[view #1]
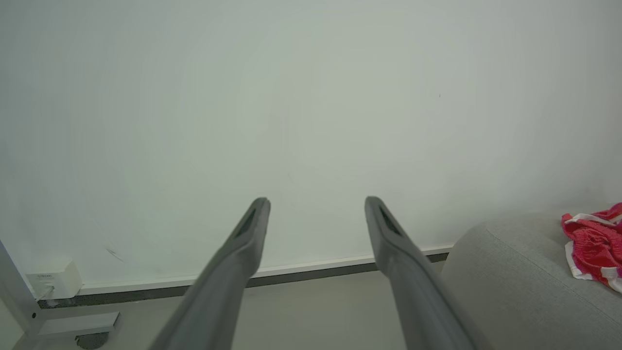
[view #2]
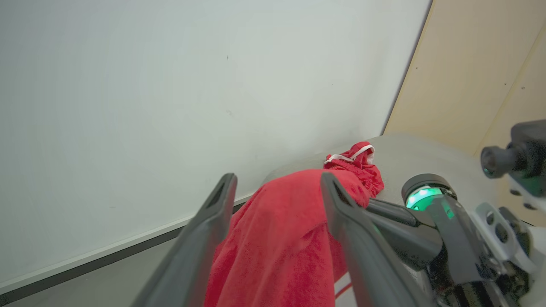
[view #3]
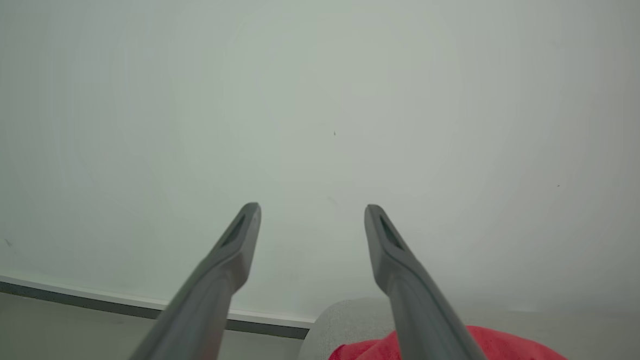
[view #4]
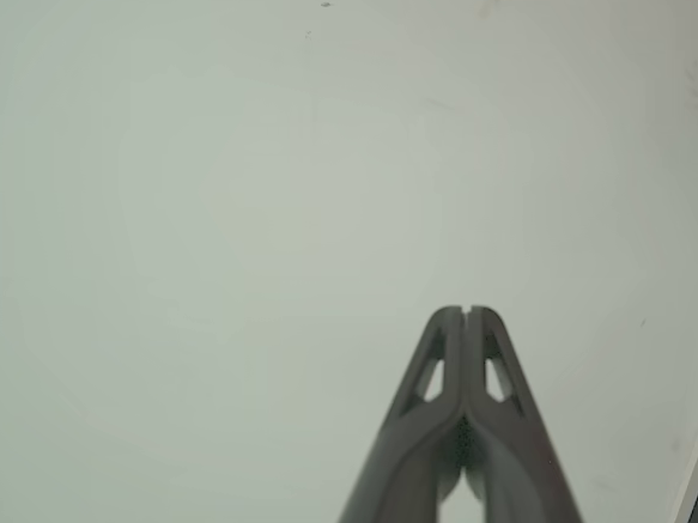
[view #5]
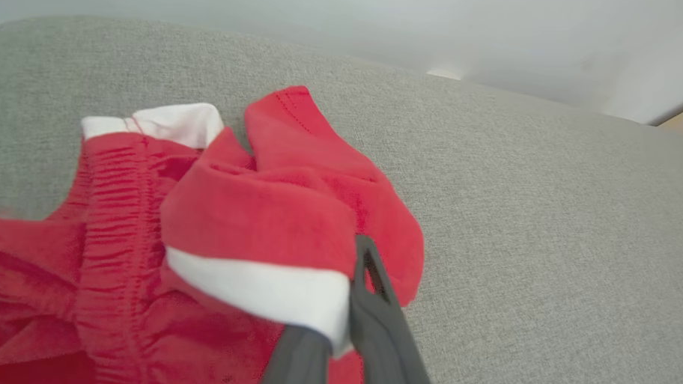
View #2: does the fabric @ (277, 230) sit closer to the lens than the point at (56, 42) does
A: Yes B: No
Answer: A
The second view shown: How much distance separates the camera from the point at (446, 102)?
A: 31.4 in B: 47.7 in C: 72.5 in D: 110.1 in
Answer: B
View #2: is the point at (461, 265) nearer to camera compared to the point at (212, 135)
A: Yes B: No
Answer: A
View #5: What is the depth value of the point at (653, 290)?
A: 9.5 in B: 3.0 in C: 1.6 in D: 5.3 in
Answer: A
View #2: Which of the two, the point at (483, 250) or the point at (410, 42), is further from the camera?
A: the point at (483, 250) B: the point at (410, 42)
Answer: B
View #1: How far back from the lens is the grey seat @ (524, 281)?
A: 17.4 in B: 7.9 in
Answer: A
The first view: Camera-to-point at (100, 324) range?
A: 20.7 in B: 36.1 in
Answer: A
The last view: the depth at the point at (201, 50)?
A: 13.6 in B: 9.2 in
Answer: B
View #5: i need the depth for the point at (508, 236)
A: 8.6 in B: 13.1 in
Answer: A
